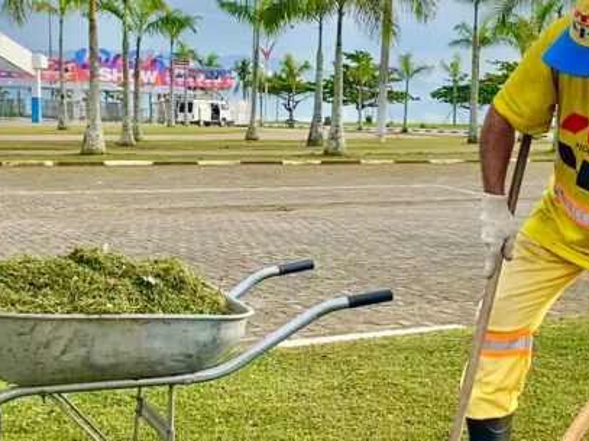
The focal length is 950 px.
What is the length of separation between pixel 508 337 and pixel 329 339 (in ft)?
7.64

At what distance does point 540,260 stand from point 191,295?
1.24 meters

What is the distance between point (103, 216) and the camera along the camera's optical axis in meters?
11.5

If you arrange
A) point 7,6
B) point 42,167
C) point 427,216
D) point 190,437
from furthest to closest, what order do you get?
point 7,6, point 42,167, point 427,216, point 190,437

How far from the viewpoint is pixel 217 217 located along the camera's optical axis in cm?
1159

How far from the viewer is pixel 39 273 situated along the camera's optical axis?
3021mm

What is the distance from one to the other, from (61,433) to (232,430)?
692 millimetres

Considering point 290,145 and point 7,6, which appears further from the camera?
point 290,145

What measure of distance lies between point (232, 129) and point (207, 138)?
18.9 m

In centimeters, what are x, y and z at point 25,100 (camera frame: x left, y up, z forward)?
(2068, 923, 7329)

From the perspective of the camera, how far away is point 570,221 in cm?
327

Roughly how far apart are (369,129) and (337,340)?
215 feet

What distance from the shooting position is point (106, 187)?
50.2 feet

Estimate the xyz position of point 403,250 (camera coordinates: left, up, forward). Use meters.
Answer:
(-1.06, -0.30, 9.25)

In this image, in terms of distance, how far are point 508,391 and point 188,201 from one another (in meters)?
10.4

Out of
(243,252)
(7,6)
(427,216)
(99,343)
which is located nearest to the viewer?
(99,343)

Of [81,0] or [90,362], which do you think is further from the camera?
[81,0]

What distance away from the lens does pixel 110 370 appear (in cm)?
282

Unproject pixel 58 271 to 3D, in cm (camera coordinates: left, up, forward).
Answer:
(75, -16, 305)

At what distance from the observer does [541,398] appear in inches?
174

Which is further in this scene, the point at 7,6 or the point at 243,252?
the point at 7,6

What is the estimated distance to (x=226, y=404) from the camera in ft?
13.9

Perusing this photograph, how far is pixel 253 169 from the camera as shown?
2034cm
